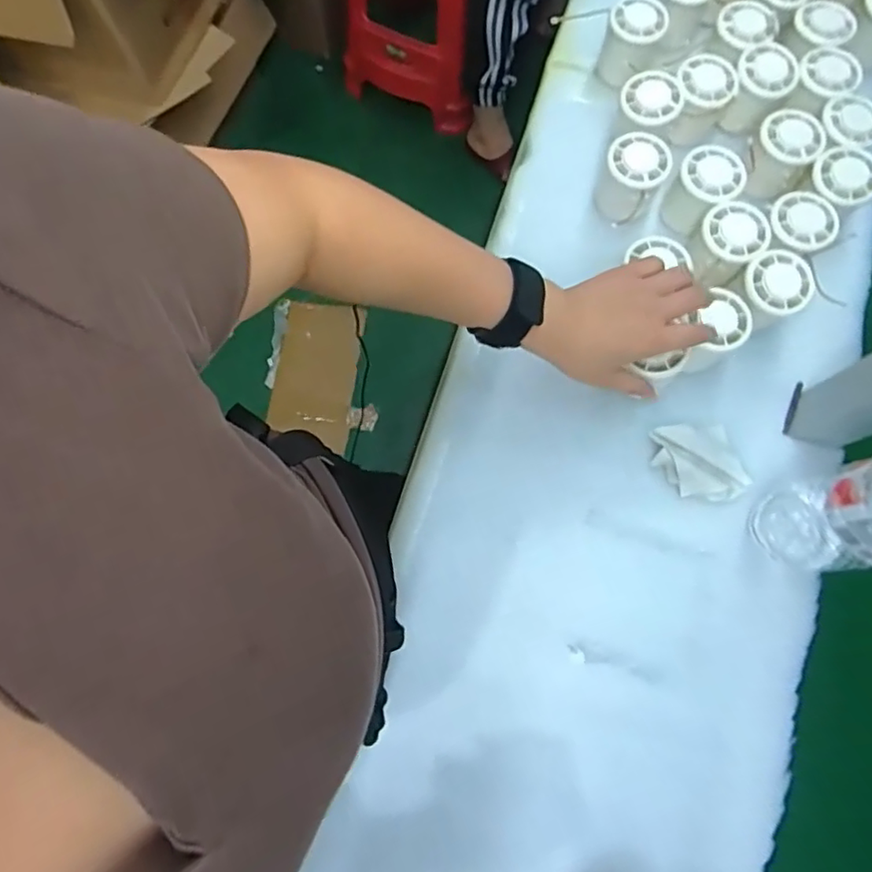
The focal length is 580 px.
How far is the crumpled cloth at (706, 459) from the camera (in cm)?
48.3
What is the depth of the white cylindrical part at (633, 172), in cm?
53.2
